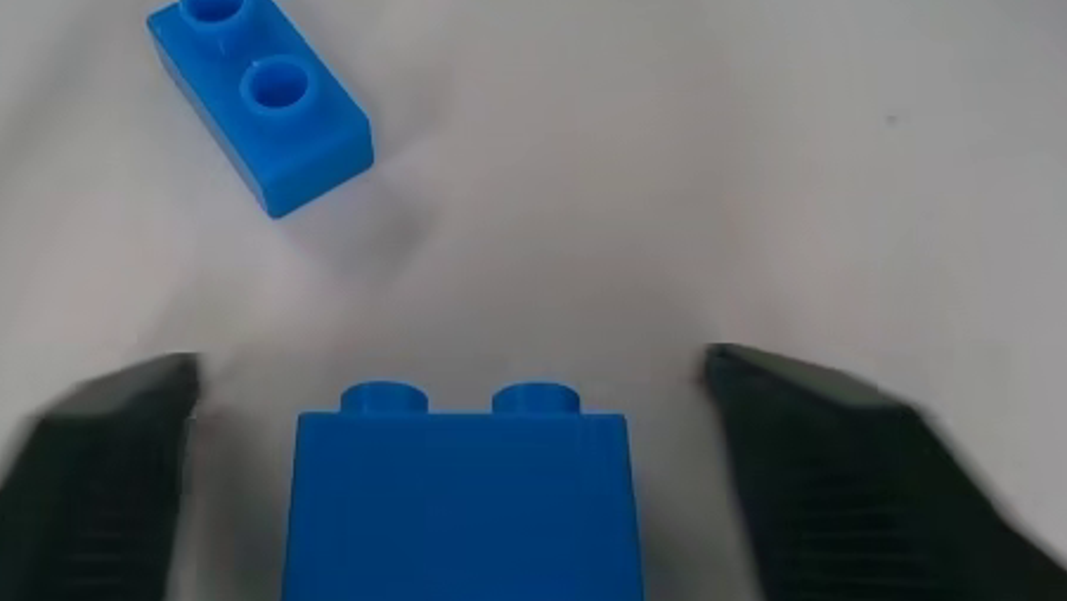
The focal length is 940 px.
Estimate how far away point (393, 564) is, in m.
0.09
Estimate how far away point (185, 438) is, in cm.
9.9
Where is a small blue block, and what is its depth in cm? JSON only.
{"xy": [277, 114], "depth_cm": 11.4}
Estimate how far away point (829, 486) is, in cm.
7.5
